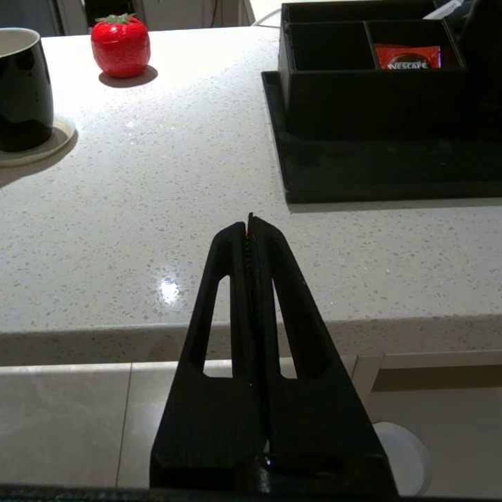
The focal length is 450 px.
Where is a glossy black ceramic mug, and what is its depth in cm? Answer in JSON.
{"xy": [0, 82], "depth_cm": 39.2}
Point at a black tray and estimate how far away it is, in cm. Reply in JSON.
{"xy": [335, 171], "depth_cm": 38.0}
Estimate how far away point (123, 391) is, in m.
1.164
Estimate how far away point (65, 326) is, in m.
0.279
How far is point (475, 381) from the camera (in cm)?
113.1
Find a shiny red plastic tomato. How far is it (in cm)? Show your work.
Location: (120, 40)
Edge pixels: (93, 50), (149, 42)
Apparent size = √((149 - 93)² + (50 - 42)²) = 57 px
Physical size ≈ 6.9 cm
Distance = focal length · physical size / apparent size = 450 · 6.9 / 57 = 54.5 cm
